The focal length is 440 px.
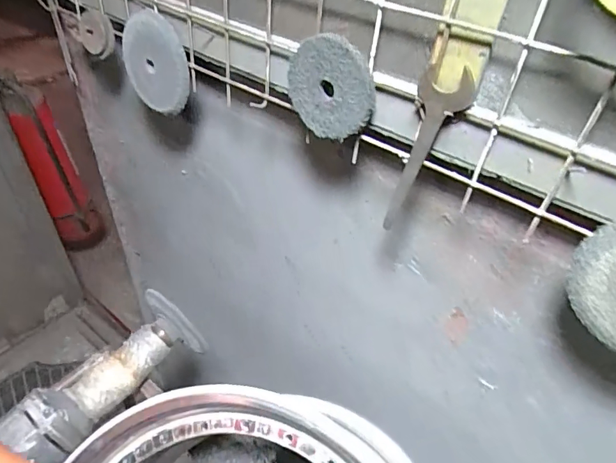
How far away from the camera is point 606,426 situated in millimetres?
465

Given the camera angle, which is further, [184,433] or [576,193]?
[184,433]

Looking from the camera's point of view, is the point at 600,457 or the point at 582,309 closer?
the point at 582,309

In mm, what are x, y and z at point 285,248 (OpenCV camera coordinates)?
(-33, 25, 655)

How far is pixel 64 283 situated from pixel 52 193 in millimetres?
306

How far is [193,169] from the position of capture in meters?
0.686

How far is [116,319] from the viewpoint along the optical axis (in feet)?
5.196

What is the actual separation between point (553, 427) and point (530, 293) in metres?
0.199

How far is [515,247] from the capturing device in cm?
42.1

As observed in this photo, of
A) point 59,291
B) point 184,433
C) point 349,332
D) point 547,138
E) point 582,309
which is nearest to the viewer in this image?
point 547,138

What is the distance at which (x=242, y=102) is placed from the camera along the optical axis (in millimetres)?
558

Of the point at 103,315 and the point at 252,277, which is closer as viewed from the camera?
the point at 252,277

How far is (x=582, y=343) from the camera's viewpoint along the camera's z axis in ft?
1.418

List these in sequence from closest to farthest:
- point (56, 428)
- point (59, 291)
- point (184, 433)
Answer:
point (184, 433), point (56, 428), point (59, 291)

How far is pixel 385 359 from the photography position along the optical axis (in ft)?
2.090

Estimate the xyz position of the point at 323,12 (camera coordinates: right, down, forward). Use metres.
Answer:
(0.013, -0.185, 0.372)

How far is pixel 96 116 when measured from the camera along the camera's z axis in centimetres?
74.6

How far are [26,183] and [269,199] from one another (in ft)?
3.248

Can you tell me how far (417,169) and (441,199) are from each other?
0.252ft

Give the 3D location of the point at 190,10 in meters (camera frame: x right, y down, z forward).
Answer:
(-0.124, -0.233, 0.464)

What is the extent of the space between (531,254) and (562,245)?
2.9 cm

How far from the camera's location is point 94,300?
1.569 m

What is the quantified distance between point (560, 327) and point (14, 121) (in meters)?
1.371
